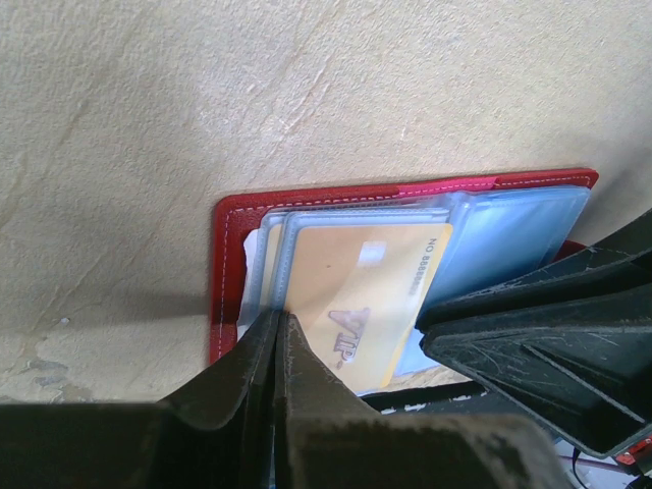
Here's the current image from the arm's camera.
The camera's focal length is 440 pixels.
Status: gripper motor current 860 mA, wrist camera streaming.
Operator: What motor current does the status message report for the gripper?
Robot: The reported gripper motor current is 860 mA.
Operator: Which is at less depth: the point at [188, 300] or the spot at pixel [362, 290]?
Robot: the point at [188, 300]
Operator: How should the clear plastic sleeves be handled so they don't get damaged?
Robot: Grip gently and avoid bending or tearing them.
Operator: The card holder at pixel [222, 266] is how far from the camera?
Robot: 13.1 centimeters
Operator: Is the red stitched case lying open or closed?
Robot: It is lying open.
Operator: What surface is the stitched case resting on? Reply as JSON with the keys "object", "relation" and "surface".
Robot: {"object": "stitched case", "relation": "on", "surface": "beige textured surface"}
